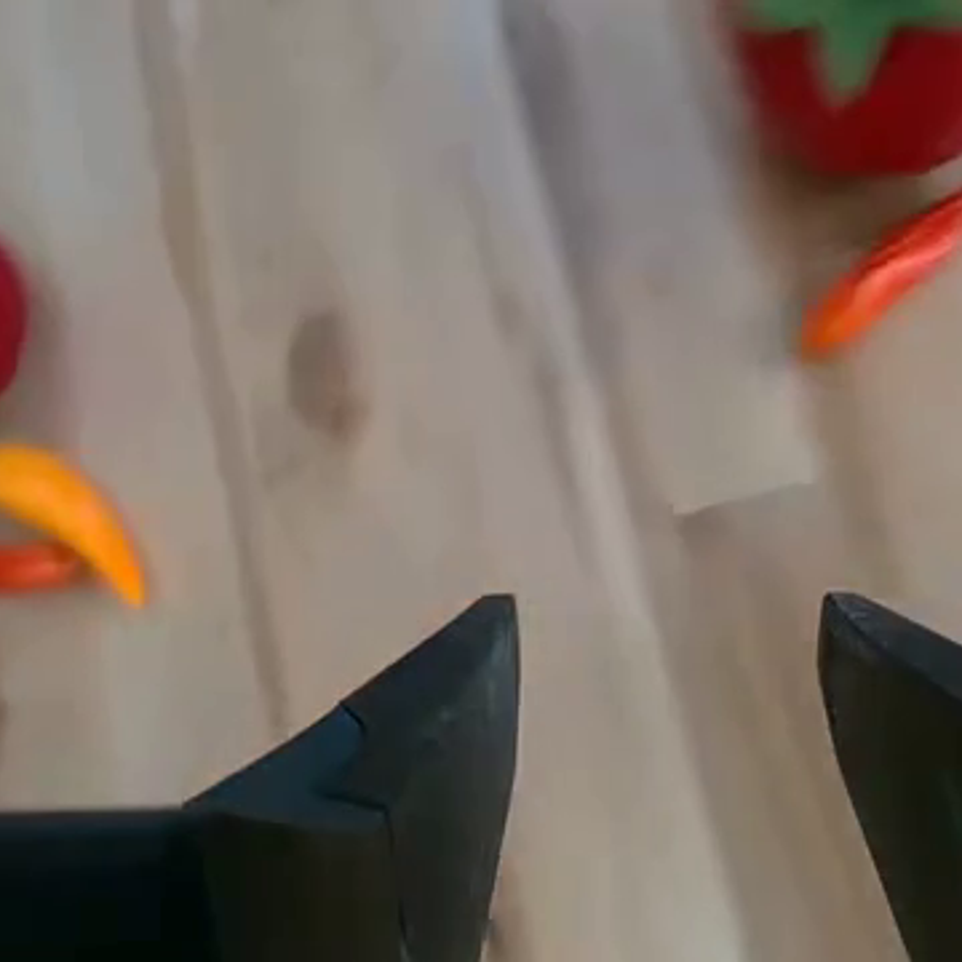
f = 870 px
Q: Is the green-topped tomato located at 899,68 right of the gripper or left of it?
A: right
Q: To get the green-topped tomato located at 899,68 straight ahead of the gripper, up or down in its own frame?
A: up
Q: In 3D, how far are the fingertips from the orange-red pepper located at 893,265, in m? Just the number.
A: 0.114
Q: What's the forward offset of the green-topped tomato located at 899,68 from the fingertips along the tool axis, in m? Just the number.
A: 0.072
